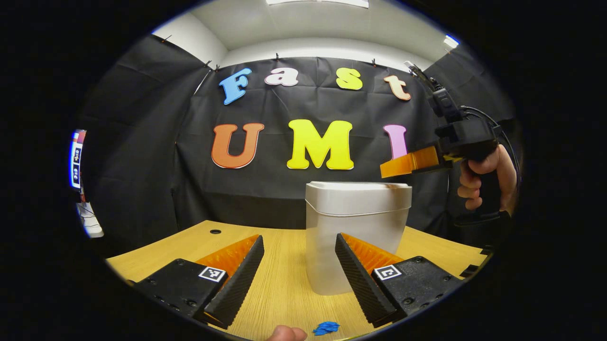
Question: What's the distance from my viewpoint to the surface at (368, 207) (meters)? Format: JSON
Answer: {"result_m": 0.208}

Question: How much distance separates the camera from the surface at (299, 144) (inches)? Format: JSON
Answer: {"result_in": 29.1}

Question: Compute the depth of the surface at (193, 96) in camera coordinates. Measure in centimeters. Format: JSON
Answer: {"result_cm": 68.4}

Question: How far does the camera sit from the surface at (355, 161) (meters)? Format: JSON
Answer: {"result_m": 0.748}

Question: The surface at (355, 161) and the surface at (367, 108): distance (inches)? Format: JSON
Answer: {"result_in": 15.2}

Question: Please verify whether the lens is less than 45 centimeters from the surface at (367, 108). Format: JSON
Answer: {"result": false}

